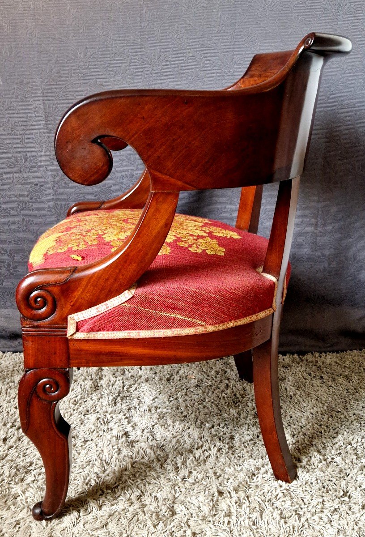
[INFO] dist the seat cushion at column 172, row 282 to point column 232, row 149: 0.26 m.
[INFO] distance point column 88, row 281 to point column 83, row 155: 0.23 m.
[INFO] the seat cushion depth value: 1.30 m.
